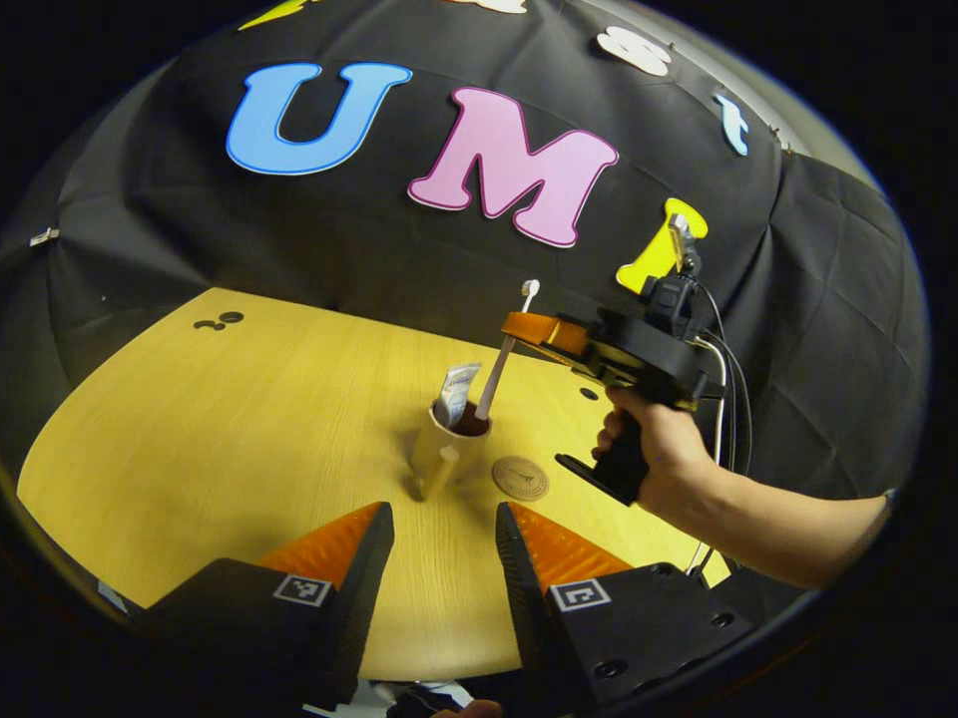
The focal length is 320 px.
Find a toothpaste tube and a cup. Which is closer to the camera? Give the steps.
Toothpaste tube: at (446, 410), depth ≈ 35.4 cm
Cup: at (441, 460), depth ≈ 30.0 cm
Depths: 30.0 < 35.4
Closer: cup
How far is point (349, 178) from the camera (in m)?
0.45
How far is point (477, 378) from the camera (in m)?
0.63
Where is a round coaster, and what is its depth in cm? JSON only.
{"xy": [521, 480], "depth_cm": 41.6}
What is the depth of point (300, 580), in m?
0.07
